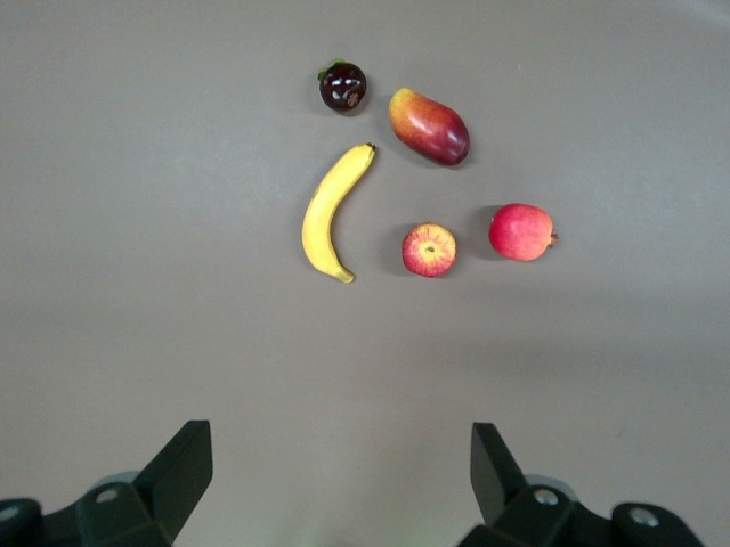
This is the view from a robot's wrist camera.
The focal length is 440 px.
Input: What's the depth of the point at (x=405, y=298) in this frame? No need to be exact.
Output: 25 inches.
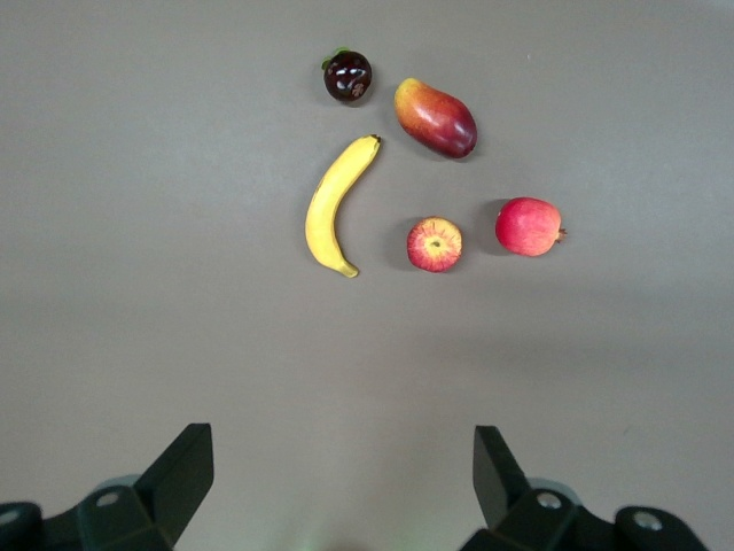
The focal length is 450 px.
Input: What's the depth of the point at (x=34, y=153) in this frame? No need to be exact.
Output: 25 inches.
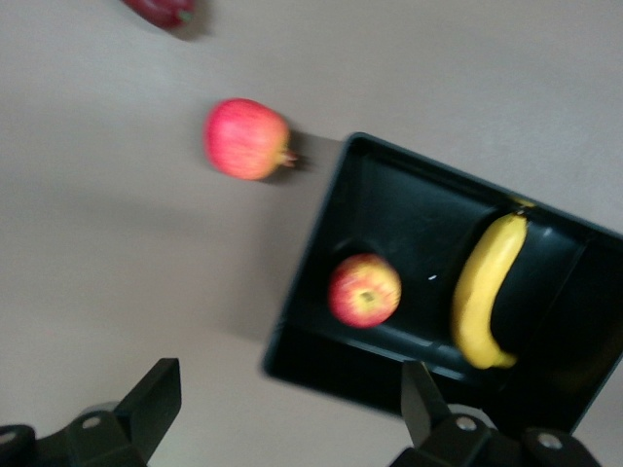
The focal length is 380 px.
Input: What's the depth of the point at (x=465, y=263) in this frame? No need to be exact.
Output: 17 inches.
